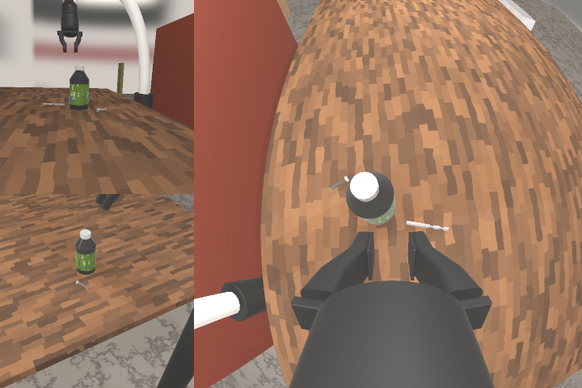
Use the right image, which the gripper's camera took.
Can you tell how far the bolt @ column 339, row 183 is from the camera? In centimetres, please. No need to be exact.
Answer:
34 cm
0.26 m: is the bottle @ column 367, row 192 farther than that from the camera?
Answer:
No
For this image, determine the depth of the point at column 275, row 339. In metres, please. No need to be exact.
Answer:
0.28 m
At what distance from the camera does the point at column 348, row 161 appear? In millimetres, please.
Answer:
358 mm
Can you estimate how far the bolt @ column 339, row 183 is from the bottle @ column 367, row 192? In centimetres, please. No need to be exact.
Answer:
15 cm
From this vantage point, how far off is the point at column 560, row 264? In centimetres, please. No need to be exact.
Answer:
28 cm
